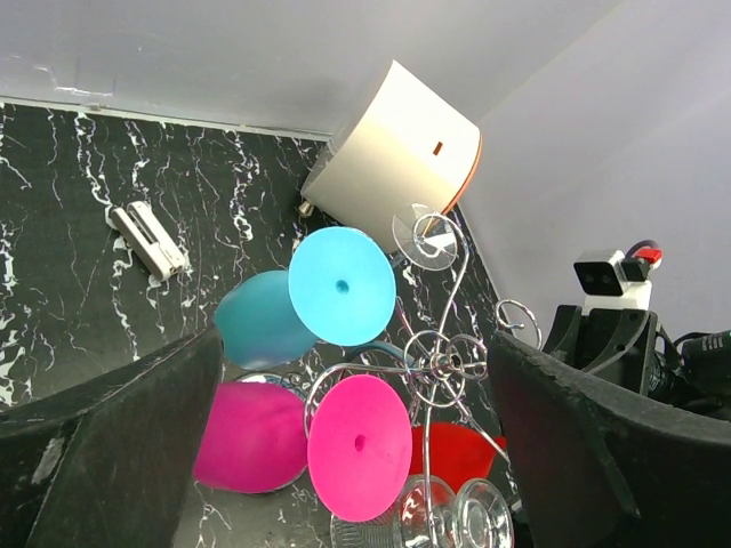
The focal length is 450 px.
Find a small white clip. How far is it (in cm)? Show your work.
Pixel: (138, 225)
Edge pixels: (126, 209), (174, 274)
Span in pixels = √((174 - 126)² + (274 - 209)²) = 81 px
Actual span ≈ 10.0 cm
Distance from the camera = focal length × actual span / span in pixels = 450 × 10.0 / 81 = 55.6 cm
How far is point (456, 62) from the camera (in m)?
0.814
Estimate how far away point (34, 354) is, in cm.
45.5
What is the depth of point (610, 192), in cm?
80.8
